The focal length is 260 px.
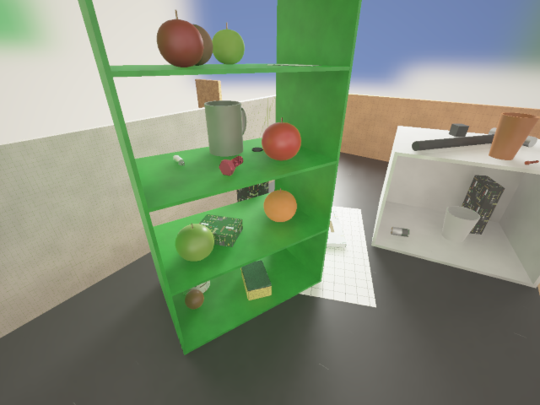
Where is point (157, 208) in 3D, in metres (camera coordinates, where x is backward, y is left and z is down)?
(-0.350, 0.154, 0.009)

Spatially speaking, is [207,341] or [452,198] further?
[452,198]

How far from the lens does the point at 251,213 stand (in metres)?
0.642

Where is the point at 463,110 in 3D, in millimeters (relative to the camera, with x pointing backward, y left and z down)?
(-1165, -879, -419)

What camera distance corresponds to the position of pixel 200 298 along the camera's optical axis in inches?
22.76

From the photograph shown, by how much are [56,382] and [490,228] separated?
1231 mm

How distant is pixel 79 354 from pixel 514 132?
1028 mm

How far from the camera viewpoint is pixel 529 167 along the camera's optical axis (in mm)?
565

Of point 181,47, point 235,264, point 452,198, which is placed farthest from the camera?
point 452,198

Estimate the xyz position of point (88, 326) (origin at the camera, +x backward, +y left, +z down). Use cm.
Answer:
(-56.0, 39.7, 27.0)

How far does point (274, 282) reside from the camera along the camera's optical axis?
663 mm

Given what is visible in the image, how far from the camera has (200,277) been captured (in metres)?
0.457

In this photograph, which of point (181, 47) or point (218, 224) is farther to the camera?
point (218, 224)

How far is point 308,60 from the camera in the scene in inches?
19.67

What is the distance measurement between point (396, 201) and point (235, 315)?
77.3 cm

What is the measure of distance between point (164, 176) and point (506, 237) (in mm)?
1034

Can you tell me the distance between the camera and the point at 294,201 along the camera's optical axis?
1.923ft

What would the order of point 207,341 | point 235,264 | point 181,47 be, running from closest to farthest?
point 181,47 → point 235,264 → point 207,341

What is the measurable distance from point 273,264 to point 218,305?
188 millimetres

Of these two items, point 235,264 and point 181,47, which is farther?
point 235,264

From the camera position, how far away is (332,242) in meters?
0.791

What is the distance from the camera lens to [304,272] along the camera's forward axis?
0.692m

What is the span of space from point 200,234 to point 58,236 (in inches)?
20.84
